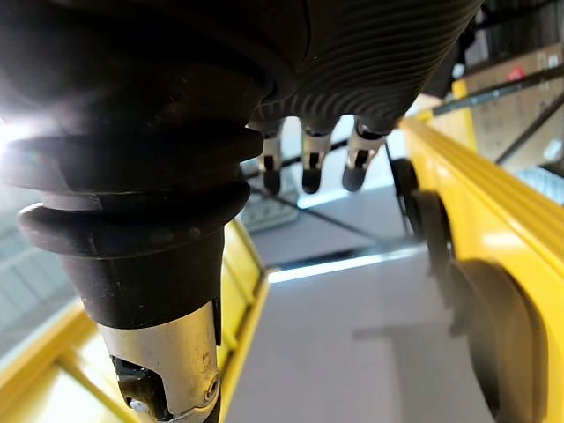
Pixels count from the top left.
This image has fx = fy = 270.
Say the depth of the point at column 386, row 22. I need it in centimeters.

~6.3 centimeters.

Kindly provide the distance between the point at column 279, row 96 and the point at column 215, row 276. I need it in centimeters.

~5.1 centimeters.

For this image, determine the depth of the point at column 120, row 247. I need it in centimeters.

~5.3 centimeters.

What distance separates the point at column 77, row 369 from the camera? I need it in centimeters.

~43.1 centimeters.

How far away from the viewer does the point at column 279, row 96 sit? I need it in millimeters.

~69 millimeters.

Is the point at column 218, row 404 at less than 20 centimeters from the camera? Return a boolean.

True

